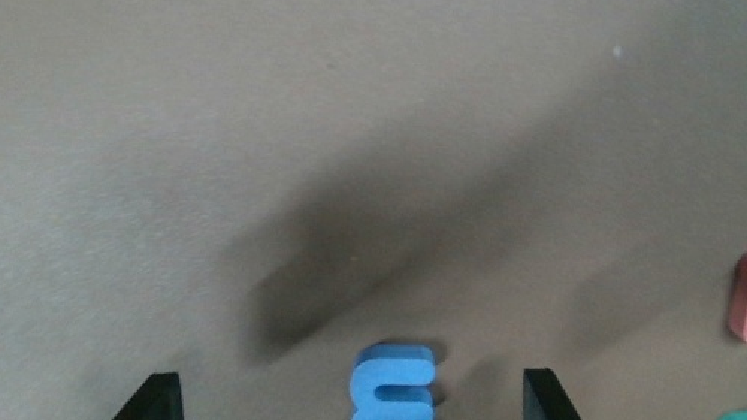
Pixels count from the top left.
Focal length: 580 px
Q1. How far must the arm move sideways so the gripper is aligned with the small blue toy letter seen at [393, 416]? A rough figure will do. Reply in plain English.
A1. The left/right gap between the gripper fingers and the small blue toy letter seen at [393, 416] measures 0.01 meters to the right.

